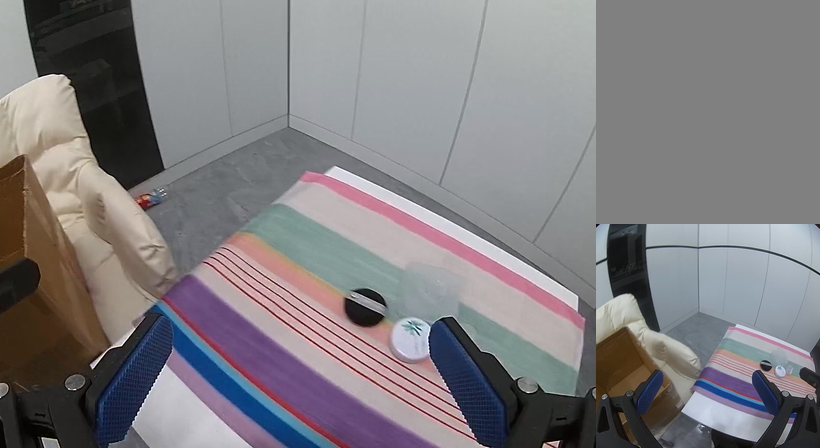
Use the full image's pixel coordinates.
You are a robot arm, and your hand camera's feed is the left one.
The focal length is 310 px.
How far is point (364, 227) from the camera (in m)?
0.48
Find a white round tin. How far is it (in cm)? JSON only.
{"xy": [409, 337], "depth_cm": 33.3}
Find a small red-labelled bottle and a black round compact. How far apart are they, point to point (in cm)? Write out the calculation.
Small red-labelled bottle: pixel (152, 196), depth ≈ 118.2 cm
Black round compact: pixel (367, 306), depth ≈ 36.6 cm
Difference in the image plane ≈ 72.7 cm
Depth difference = 118.2 - 36.6 = 81.6 cm
Straight-line distance = √(difference in the image plane² + depth difference²) = √(72.7² + 81.6²) = 109.3 cm
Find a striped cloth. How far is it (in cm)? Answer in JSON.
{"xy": [298, 363], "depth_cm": 32.8}
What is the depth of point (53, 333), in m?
0.24
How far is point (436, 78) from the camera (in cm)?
95.0
